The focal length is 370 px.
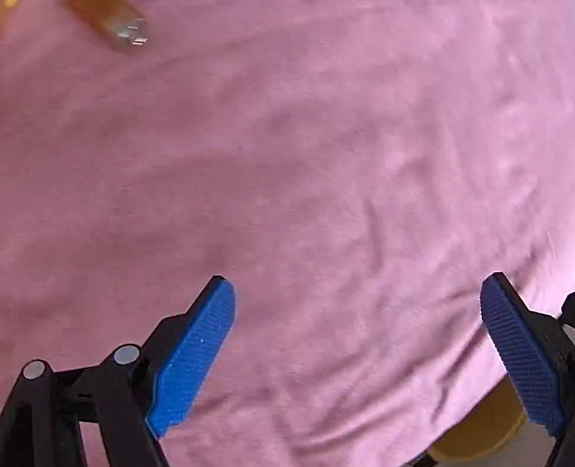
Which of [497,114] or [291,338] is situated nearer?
[291,338]

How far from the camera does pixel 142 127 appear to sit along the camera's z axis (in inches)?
9.96

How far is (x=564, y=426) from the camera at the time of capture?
0.165 feet

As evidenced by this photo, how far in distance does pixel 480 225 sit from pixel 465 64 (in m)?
0.16

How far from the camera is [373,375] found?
0.859ft

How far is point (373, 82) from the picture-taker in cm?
28.7

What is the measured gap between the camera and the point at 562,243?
0.31 m

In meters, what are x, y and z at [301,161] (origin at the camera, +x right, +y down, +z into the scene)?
(0.010, -0.054, 0.271)

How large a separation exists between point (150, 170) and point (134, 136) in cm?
2.9

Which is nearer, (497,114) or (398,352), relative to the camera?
(398,352)

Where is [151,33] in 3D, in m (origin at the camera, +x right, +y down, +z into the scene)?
(-0.120, -0.157, 0.256)

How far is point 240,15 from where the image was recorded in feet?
0.89

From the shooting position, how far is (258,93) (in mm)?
269

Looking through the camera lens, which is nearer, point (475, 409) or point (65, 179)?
point (65, 179)

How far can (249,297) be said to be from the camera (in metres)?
0.26

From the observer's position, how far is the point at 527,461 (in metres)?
0.55

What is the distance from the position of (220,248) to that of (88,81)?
17.3cm

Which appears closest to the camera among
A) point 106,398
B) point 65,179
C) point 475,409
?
point 106,398

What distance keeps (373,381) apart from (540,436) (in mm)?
682

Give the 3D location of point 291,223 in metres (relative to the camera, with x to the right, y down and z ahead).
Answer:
(0.003, -0.007, 0.266)

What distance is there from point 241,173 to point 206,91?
2.78 inches

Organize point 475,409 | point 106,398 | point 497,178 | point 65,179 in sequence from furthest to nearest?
point 475,409
point 497,178
point 65,179
point 106,398

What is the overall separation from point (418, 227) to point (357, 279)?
67 millimetres
